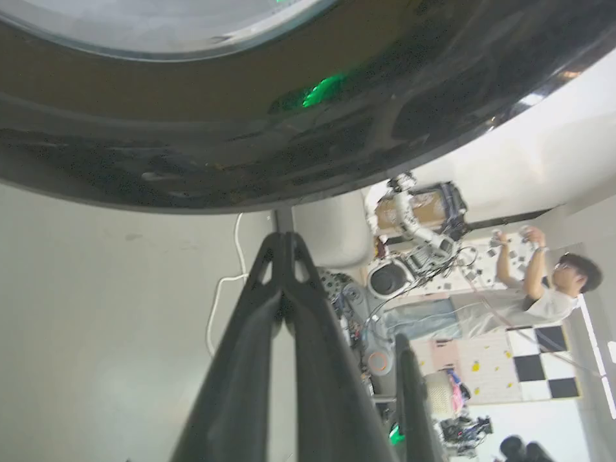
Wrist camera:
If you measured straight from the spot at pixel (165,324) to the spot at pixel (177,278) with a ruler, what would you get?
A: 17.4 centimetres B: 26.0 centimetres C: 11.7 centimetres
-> C
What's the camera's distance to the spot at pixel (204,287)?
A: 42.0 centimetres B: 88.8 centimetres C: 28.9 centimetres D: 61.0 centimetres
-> B
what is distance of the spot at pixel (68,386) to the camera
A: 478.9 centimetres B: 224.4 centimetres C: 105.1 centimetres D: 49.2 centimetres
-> D
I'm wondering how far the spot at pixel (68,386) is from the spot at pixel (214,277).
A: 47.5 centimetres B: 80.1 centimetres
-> A
